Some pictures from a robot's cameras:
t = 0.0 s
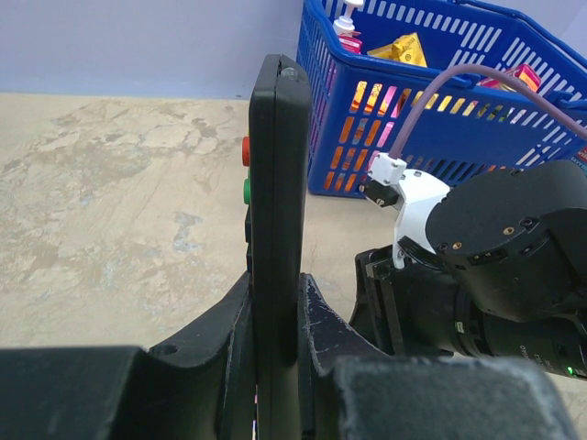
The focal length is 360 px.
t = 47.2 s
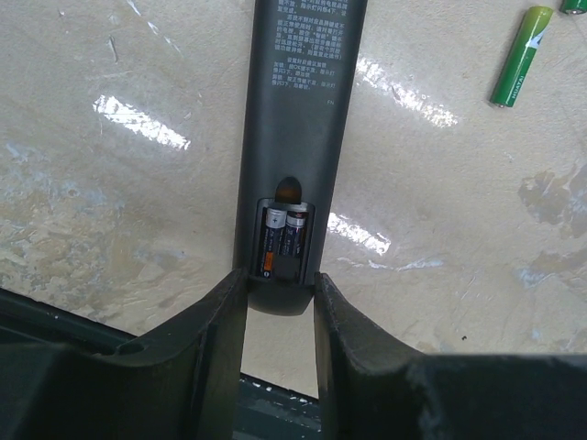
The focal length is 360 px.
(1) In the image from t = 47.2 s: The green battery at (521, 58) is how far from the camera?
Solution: 16.4 cm
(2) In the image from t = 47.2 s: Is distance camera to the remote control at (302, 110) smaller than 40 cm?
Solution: yes
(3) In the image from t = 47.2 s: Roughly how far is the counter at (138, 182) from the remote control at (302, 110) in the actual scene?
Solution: 9.0 cm
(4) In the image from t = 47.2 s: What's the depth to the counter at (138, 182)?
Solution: 17.9 cm
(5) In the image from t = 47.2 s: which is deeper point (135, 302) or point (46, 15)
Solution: point (135, 302)
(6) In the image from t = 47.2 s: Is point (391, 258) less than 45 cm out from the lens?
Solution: yes
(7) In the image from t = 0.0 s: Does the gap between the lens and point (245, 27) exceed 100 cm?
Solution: no
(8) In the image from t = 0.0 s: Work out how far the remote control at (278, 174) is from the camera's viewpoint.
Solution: 8.2 cm
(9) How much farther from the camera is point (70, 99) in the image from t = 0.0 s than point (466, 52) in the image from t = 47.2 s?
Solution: 32.8 cm
